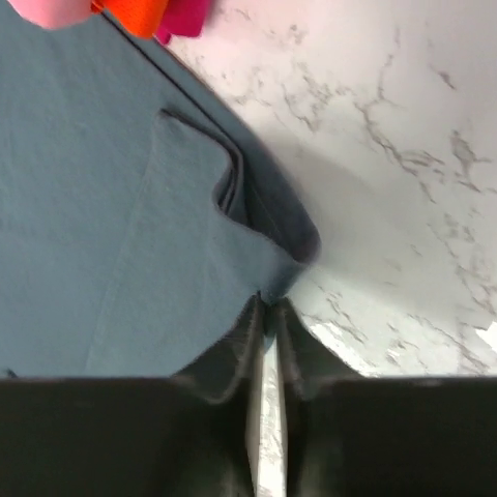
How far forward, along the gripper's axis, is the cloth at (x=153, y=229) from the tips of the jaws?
6.7 centimetres
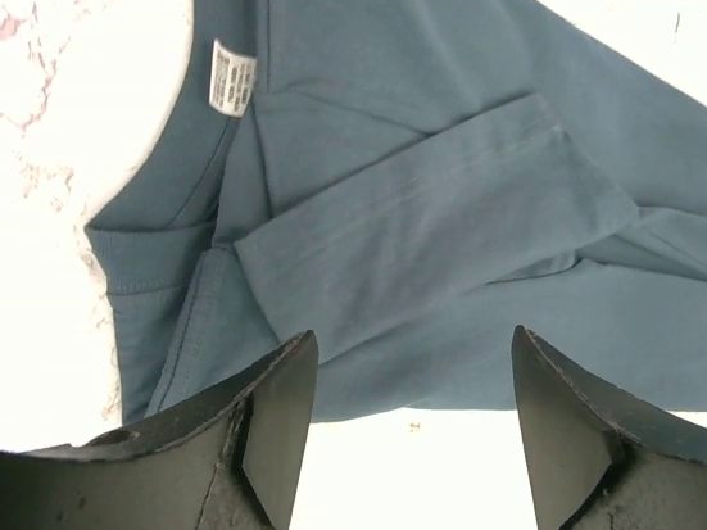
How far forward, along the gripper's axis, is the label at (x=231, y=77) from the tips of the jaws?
12.5 centimetres
